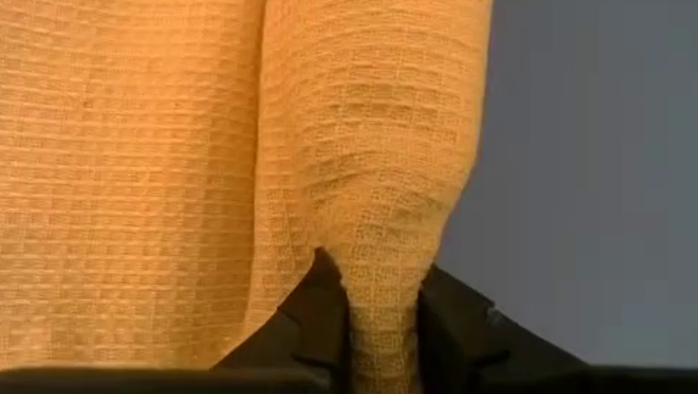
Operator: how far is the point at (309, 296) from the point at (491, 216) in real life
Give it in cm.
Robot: about 9.1cm
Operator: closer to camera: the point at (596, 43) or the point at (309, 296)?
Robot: the point at (309, 296)
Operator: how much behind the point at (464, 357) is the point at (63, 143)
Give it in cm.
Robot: about 4.6cm
